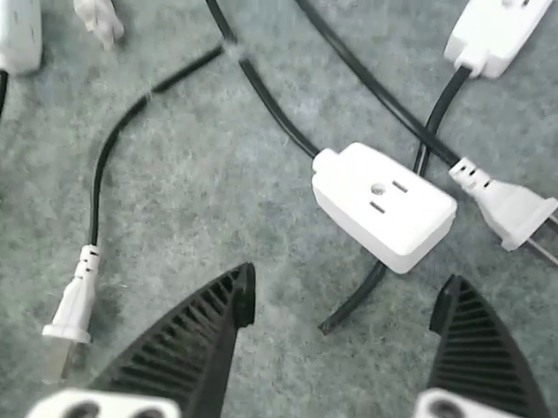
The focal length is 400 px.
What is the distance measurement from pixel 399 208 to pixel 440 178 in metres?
0.042

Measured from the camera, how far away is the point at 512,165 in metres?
0.171

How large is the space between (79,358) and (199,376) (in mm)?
107

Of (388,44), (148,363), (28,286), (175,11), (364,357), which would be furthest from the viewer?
(175,11)

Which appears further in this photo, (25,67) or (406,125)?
(25,67)

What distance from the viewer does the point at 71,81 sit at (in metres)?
0.215

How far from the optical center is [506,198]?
155 mm

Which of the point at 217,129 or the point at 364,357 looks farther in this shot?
the point at 217,129

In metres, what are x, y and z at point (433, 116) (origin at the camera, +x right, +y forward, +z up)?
(0.070, 0.179, 0.042)

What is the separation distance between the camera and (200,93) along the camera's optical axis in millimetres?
202

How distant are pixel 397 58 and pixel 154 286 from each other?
0.514 feet

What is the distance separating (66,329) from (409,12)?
21.5 centimetres

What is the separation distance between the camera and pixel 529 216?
151 mm

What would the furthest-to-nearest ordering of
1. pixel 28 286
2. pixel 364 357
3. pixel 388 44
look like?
pixel 388 44 > pixel 28 286 > pixel 364 357

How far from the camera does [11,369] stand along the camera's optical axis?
165mm

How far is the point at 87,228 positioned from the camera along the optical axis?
0.184m

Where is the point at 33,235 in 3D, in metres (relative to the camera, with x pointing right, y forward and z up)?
(-0.113, 0.185, -0.012)

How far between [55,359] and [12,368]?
0.030 meters

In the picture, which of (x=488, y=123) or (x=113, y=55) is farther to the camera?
(x=113, y=55)

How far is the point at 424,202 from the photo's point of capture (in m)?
0.142

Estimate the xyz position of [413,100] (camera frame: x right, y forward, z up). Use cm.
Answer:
(6.3, 18.7, 5.1)

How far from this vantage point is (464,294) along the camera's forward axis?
0.109 m

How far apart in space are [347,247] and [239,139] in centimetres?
7.2
